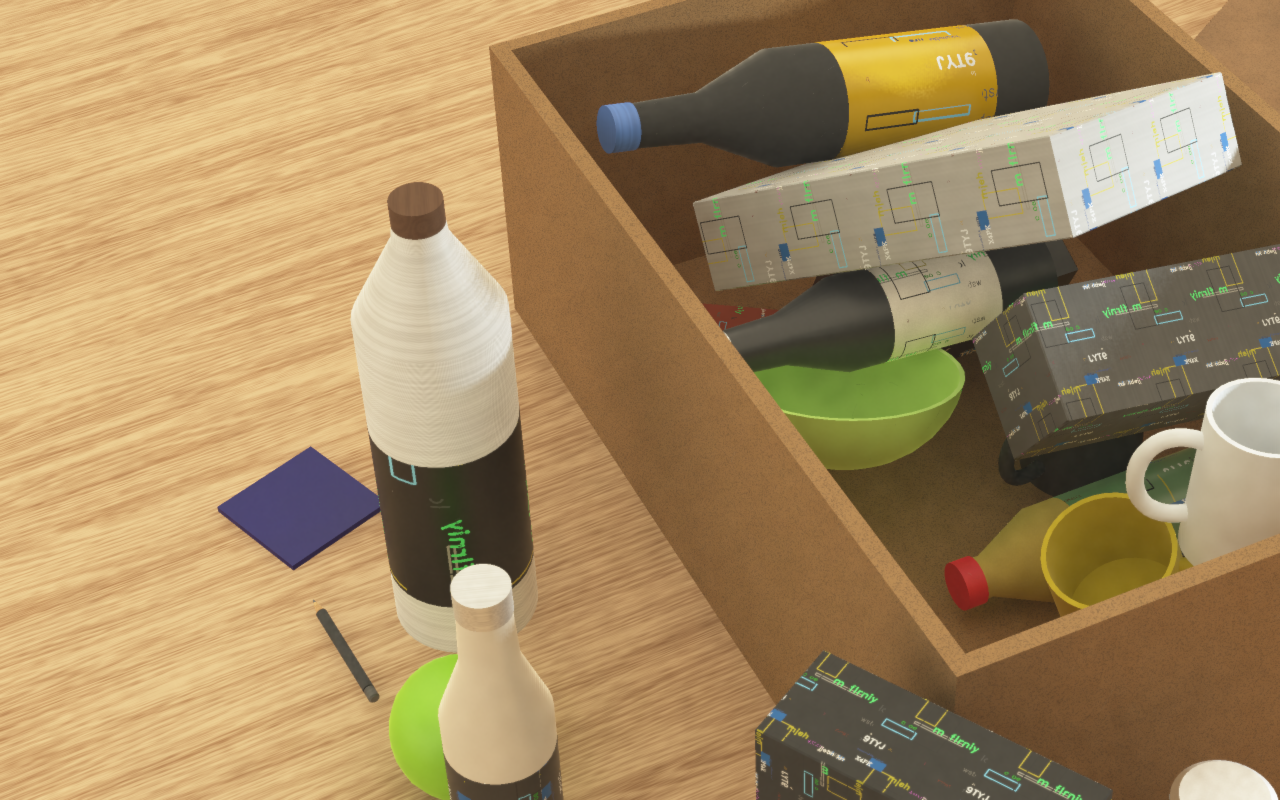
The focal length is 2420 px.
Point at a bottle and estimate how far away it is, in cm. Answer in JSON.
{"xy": [844, 95], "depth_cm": 152.5}
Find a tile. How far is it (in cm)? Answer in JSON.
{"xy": [301, 507], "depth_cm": 155.7}
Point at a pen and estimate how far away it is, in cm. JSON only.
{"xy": [346, 653], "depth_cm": 145.8}
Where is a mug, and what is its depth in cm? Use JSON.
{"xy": [1222, 472], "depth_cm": 128.9}
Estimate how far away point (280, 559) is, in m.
1.528
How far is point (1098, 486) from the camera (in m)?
1.461
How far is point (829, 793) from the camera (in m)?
1.124
